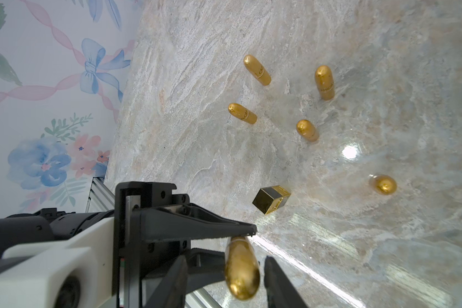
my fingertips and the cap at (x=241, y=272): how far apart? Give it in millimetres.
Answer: 7 millimetres
